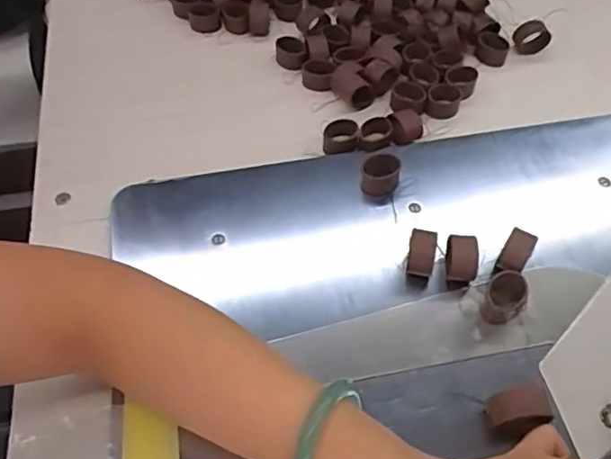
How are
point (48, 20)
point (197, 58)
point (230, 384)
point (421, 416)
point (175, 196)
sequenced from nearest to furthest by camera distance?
point (230, 384)
point (421, 416)
point (175, 196)
point (197, 58)
point (48, 20)

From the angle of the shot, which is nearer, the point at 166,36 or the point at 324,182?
the point at 324,182

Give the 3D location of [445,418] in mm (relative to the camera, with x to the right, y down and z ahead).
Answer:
(87, 117, 366)

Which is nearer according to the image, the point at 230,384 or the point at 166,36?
the point at 230,384

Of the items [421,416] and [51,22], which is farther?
[51,22]

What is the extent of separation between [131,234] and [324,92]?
213 mm

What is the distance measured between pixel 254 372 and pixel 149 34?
0.410m

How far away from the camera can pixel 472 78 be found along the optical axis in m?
0.534

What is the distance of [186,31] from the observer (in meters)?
0.595

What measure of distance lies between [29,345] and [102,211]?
18.1 cm

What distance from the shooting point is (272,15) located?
598 mm

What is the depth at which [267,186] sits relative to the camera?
472 mm

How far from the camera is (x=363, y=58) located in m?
0.538

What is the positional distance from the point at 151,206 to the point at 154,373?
7.08 inches

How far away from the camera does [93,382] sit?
379 millimetres

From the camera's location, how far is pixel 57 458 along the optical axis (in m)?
0.350

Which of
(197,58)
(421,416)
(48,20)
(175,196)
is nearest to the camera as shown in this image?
(421,416)

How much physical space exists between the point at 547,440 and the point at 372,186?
0.211 metres

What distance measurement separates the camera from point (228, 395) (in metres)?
0.314

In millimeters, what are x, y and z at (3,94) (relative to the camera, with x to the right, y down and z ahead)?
(-321, -144, 636)

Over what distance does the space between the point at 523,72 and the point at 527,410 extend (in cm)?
35.7

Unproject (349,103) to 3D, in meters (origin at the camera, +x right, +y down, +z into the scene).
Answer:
(0.039, -0.110, 0.521)

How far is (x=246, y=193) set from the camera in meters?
0.470
